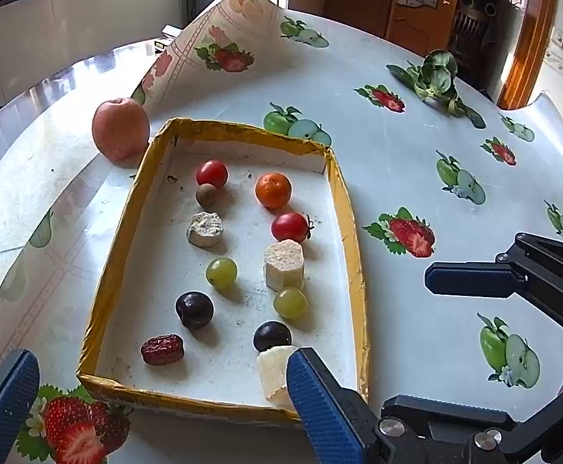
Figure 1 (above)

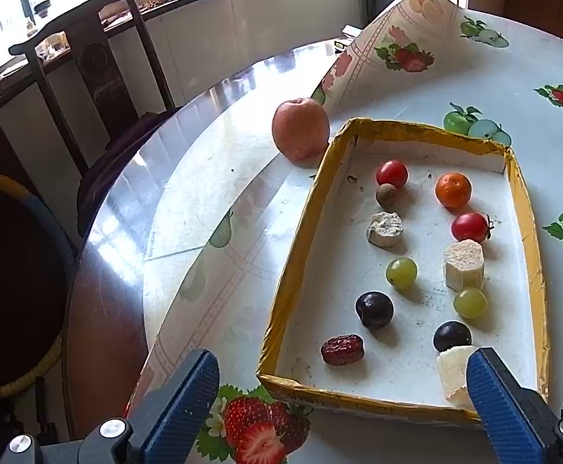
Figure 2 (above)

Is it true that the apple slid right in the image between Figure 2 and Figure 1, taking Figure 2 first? no
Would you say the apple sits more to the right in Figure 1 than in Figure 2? no
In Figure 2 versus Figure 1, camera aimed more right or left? left
